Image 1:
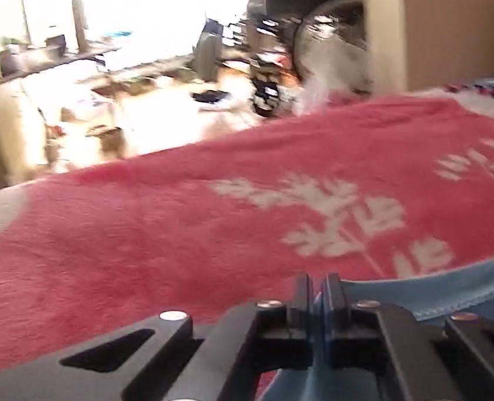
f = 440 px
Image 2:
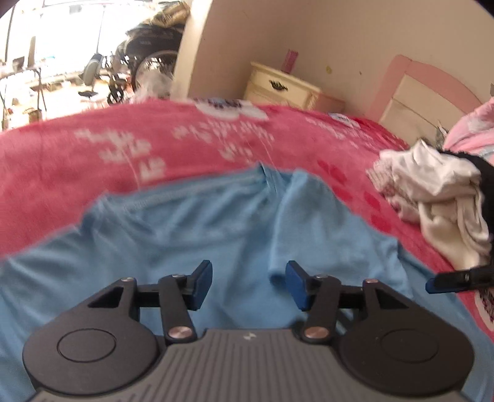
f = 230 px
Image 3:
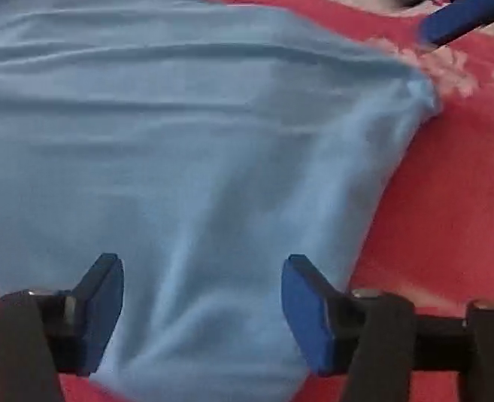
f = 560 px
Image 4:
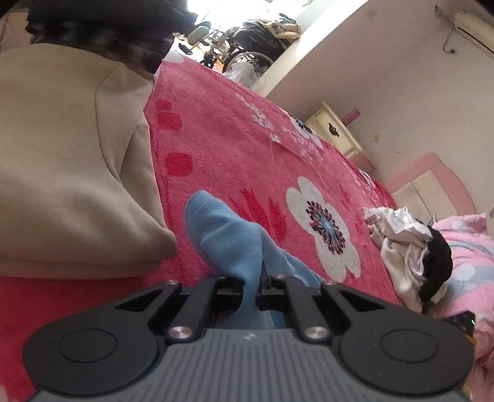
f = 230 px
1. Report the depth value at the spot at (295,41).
59.8 inches
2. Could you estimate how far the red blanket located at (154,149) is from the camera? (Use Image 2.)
11.4 inches
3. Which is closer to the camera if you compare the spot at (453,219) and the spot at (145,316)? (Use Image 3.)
the spot at (145,316)
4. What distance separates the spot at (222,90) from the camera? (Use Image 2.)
57.8 inches
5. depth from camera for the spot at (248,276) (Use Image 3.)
6.8 inches
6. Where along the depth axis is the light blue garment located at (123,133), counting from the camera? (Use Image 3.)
8.3 inches
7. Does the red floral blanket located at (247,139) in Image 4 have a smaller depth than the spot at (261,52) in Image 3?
no
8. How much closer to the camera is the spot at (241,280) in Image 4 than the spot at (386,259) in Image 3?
4.1 inches
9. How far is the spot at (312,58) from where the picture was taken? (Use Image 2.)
54.8 inches
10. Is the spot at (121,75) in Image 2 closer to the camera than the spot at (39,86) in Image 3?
no
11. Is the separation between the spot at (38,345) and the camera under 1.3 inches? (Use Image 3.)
no
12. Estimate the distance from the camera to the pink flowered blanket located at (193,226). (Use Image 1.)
10.8 inches
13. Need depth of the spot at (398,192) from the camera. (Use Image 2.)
15.5 inches
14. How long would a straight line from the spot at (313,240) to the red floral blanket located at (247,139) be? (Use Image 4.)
9.1 inches
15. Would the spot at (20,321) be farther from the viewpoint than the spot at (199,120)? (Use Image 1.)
no
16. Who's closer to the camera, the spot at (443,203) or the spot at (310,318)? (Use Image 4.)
the spot at (310,318)
